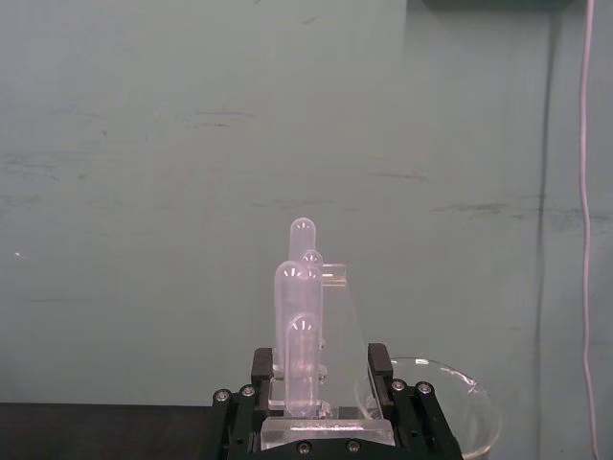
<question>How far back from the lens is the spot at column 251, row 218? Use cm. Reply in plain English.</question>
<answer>In this image, the depth of the spot at column 251, row 218 is roughly 60.6cm.</answer>
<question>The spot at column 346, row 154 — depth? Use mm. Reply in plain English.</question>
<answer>In camera coordinates, the spot at column 346, row 154 has a depth of 580mm.</answer>
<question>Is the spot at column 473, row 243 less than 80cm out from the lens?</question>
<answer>yes</answer>
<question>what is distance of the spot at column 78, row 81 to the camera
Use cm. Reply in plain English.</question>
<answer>The z-distance from the camera to the spot at column 78, row 81 is 54.5cm.</answer>
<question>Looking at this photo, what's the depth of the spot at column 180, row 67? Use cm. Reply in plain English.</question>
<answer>The distance from the camera to the spot at column 180, row 67 is 54.1cm.</answer>
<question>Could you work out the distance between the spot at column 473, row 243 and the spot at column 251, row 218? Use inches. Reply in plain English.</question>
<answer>The spot at column 473, row 243 and the spot at column 251, row 218 sit about 14.6in from each other.</answer>
